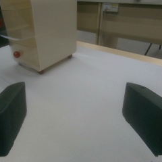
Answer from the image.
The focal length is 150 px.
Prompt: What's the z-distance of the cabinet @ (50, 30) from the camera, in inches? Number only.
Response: 13.7

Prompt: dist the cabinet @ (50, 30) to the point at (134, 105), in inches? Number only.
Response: 12.2

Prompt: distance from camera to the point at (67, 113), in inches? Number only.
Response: 10.7

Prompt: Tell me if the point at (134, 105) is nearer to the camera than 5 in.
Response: yep

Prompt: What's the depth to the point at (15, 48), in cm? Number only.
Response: 36.7

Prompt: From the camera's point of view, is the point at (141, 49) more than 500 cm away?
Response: nope

